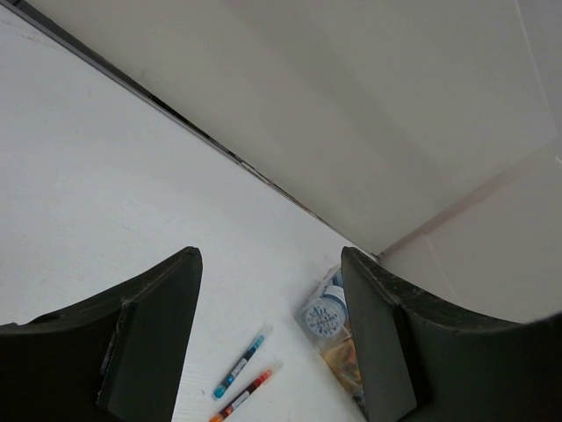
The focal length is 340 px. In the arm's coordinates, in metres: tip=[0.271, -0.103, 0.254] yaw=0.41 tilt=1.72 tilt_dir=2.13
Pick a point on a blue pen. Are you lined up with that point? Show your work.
Blue pen: at (219, 391)
Going straight down, the gripper lands at: (50, 416)
Offset right in the image ~ 0.153 m
Offset up in the image ~ 0.066 m
Image right, in the arm's axes = (cos(yaw), sin(yaw)) = (cos(0.41), sin(0.41)) = (0.917, 0.399)
Image up, in the arm's axes = (-sin(yaw), cos(yaw)) = (-0.399, 0.917)
Move = offset right * image right + offset up * image up = 0.153 * (0.917, 0.399) + 0.066 * (-0.399, 0.917) = (0.114, 0.122) m
New position = tip + move = (0.271, -0.103) + (0.114, 0.122) = (0.385, 0.019) m
Distance to move = sqrt(0.114**2 + 0.122**2) = 0.167 m
Lined up (within 0.02 m)? 0.167 >= 0.02, so no
